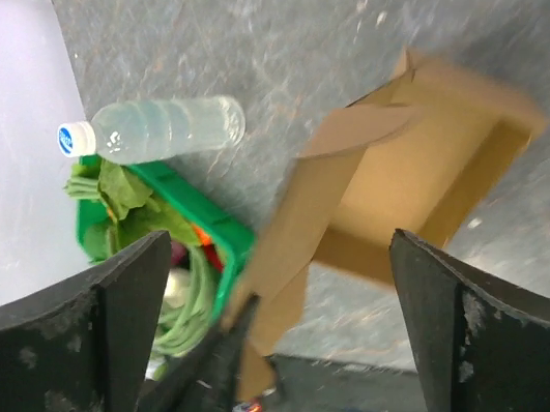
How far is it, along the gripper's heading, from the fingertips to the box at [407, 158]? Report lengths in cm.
About 16.5 cm, forward only.
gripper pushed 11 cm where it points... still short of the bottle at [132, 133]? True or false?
true
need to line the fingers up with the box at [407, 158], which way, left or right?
Right, judging by the image.
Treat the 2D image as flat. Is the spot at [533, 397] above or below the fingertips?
The spot at [533, 397] appears below the fingertips in the 2D image.
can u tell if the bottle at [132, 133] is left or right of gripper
My answer: left.
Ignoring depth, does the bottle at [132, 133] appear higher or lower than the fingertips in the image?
In the image, the bottle at [132, 133] appears higher than the fingertips.
